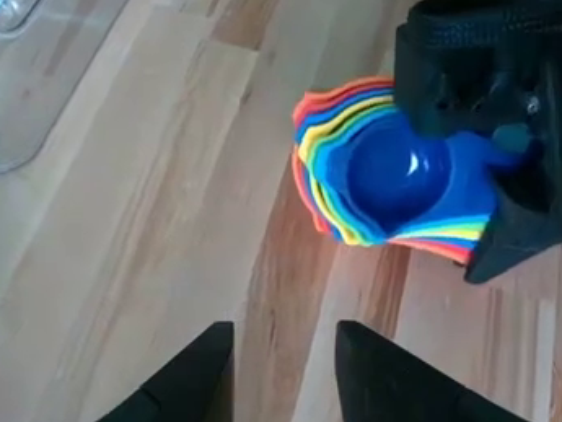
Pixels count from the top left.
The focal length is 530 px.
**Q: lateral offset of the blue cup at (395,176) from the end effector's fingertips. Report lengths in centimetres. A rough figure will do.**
Should be 6 cm right.

